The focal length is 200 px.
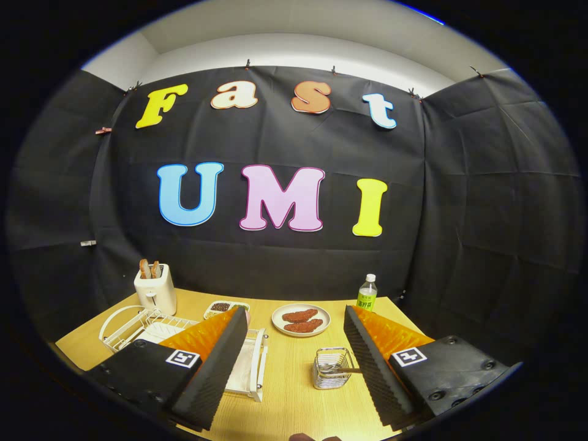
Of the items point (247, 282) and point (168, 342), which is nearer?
point (168, 342)

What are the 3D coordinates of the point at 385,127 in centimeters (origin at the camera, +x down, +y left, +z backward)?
(-56.3, -47.1, -86.3)

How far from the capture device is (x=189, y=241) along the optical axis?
767 millimetres

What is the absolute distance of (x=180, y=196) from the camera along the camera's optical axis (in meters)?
0.750

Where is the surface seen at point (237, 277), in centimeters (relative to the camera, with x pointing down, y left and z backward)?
(27.8, 24.4, -80.1)

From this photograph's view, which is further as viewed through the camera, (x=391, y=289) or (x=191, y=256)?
(x=391, y=289)

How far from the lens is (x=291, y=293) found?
83.5 cm

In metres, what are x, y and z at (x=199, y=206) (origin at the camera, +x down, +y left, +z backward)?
(-0.071, 0.388, -0.764)

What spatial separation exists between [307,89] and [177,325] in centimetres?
126.5

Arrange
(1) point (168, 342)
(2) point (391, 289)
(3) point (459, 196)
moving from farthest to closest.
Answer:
1. (2) point (391, 289)
2. (3) point (459, 196)
3. (1) point (168, 342)

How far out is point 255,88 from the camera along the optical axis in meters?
0.767

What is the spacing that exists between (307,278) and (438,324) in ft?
2.476

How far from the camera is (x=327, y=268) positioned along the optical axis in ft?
2.795

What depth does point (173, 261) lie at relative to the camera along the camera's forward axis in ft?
2.502

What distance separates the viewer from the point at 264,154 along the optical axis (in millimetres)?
788

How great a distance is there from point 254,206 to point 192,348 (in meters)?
0.739

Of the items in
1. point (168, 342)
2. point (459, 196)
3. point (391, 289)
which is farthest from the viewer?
point (391, 289)

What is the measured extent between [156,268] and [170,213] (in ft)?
0.953

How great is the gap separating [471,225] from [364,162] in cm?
61.7

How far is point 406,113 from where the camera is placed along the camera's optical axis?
0.877 m

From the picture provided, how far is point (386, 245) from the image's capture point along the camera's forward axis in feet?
2.946

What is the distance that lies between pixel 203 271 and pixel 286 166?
0.620 meters
